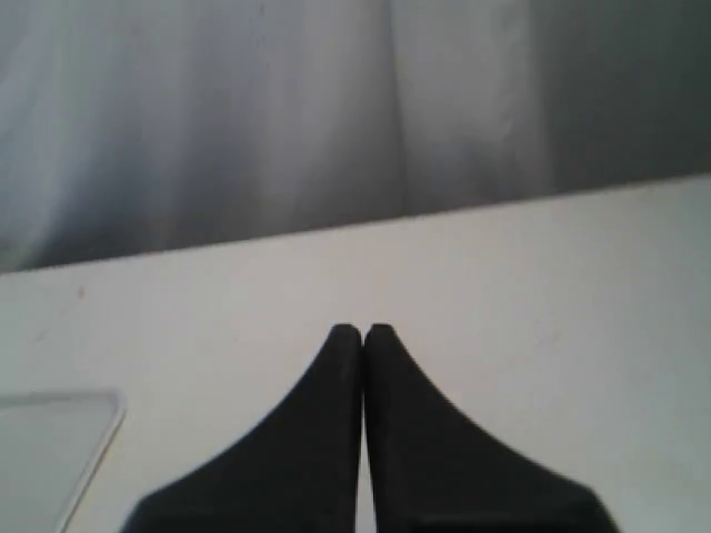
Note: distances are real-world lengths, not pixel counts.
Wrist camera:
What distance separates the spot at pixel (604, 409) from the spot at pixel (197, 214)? 50.2cm
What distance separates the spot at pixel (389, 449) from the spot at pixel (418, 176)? 58.7cm
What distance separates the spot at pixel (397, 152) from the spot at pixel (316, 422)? 56.7cm
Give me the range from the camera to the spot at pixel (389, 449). 7.0cm
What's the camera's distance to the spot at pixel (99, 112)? 61.9cm
